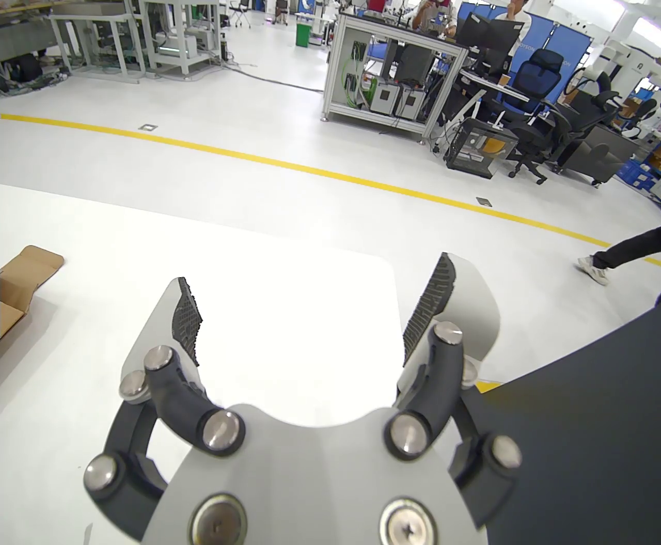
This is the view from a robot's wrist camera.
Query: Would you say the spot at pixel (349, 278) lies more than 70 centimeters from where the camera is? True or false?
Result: False.
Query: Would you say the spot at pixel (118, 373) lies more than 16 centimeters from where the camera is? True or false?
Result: True.
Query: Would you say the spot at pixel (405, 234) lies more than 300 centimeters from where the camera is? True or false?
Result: False.
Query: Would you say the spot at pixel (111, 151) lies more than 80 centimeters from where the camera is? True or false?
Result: True.
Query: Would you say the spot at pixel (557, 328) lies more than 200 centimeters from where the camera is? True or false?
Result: False.
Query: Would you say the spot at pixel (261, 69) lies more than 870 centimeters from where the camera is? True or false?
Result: False.
